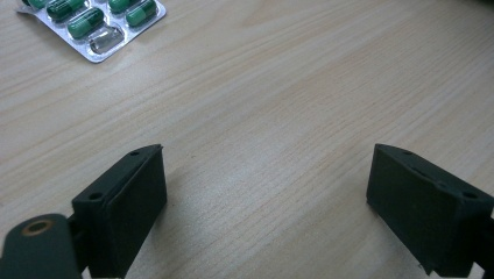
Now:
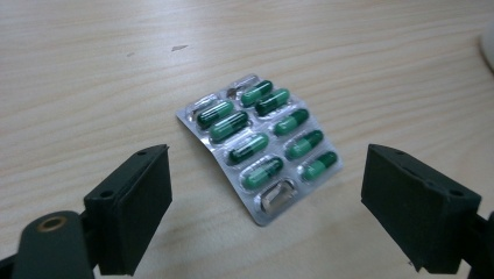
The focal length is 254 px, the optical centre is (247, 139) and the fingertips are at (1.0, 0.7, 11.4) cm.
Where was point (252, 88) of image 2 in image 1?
out of view
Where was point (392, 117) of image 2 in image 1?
out of view
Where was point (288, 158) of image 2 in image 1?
[110, 10]
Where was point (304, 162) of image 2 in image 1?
[126, 11]
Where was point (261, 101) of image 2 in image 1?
out of view
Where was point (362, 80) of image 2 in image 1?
out of view
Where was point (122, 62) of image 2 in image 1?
out of view
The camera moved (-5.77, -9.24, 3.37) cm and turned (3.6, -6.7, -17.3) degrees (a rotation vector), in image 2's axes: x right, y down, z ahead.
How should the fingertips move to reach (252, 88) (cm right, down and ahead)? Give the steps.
Match in image 1: out of view, so can't triangulate
Depth by eye: about 14.1 cm
Right of the camera = (x - centre x) * depth / focal length = (252 - 247) * 14.1 / 254 = 0.3 cm
Down from the camera = (y - centre y) * depth / focal length = (88 - 139) * 14.1 / 254 = -2.8 cm
Offset = (right, down, depth) - fingertips = (0.3, -2.8, 14.1) - (1.0, 0.7, 11.4) = (-0.7, -3.5, 2.7) cm
Between the fingers? no
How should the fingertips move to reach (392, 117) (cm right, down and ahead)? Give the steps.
Match in image 1: out of view, so can't triangulate
Depth by eye: about 15.4 cm
Right of the camera = (x - centre x) * depth / focal length = (392 - 247) * 15.4 / 254 = 8.8 cm
Down from the camera = (y - centre y) * depth / focal length = (117 - 139) * 15.4 / 254 = -1.3 cm
Offset = (right, down, depth) - fingertips = (8.8, -1.3, 15.4) - (1.0, 0.7, 11.4) = (7.8, -2.0, 4.0) cm
Between the fingers? no
